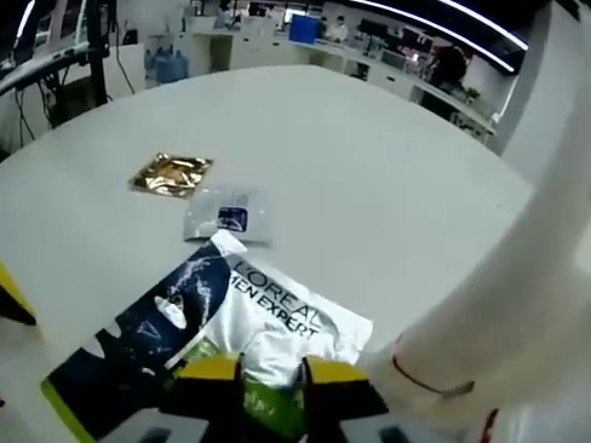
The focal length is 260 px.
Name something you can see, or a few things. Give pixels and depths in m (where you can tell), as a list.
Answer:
- white tube [517, 306]
- large sachet [214, 331]: 0.120 m
- gold sachet [170, 174]: 0.212 m
- small sachet [230, 216]: 0.187 m

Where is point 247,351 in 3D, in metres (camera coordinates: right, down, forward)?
(-0.024, 0.066, 0.116)

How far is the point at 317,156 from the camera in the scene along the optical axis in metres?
0.283

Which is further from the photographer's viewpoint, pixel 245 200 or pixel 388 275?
pixel 245 200

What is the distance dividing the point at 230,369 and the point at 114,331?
74mm

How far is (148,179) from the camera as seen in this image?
0.663 feet

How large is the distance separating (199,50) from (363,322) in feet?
12.396

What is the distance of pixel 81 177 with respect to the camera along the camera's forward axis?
0.189 m

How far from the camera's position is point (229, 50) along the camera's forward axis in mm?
2918

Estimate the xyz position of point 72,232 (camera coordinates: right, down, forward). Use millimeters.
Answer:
(-173, 4, 142)

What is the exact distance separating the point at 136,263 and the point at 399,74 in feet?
7.530

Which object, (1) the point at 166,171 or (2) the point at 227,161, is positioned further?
(2) the point at 227,161

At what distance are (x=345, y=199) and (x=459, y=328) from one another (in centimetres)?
17.6

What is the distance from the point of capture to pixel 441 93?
6.276 ft

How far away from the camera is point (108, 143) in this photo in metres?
0.240

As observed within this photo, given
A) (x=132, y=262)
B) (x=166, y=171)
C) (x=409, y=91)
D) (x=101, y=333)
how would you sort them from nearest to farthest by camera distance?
1. (x=101, y=333)
2. (x=132, y=262)
3. (x=166, y=171)
4. (x=409, y=91)

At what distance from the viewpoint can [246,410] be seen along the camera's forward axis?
0.093 m

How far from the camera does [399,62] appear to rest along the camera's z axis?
2572mm
